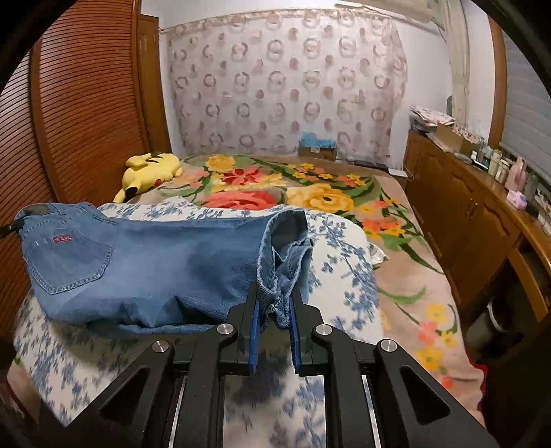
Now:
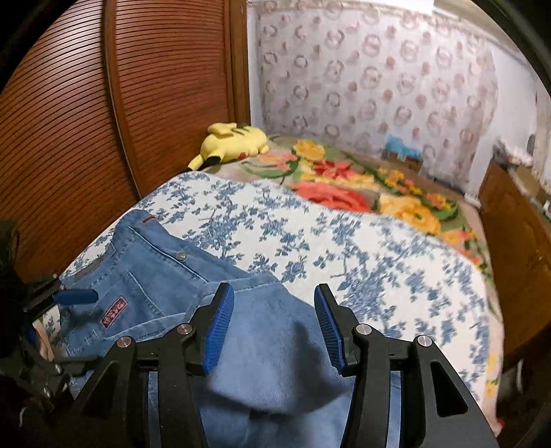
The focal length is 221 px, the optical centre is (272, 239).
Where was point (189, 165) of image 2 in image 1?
[114, 201]
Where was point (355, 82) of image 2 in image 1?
[262, 89]
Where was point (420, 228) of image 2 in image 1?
[330, 209]
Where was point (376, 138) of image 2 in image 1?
[289, 138]
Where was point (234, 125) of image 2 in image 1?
[149, 155]
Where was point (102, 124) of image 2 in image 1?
[35, 176]
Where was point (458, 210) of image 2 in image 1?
[374, 183]
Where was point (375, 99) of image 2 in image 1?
[283, 101]
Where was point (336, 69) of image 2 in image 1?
[242, 81]
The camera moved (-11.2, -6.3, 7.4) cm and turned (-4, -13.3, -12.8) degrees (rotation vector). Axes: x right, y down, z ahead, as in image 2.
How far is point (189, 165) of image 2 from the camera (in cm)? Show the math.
In image 1: (114, 201)
Lens distortion: too large to triangulate
Depth by eye ≈ 92.7 cm
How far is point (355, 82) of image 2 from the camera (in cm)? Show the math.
In image 1: (262, 89)
Lens distortion: too large to triangulate
Depth by eye ≈ 133.3 cm
